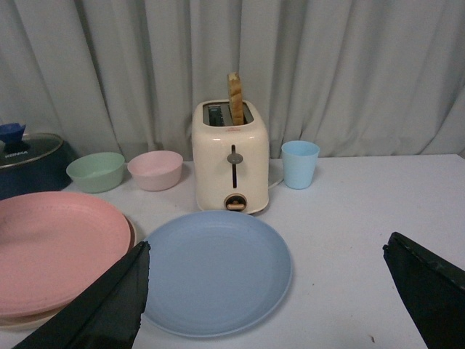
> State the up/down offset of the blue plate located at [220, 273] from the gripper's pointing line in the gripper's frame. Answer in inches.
10.2 in down.
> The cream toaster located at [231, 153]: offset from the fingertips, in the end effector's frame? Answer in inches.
0.5 in left, 4.8 in down and 13.2 in forward.
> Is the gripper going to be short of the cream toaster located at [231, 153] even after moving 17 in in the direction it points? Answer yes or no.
No.
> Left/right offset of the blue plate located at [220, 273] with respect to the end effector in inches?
1.1 in left.
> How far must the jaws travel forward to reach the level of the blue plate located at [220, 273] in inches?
8.6 in.
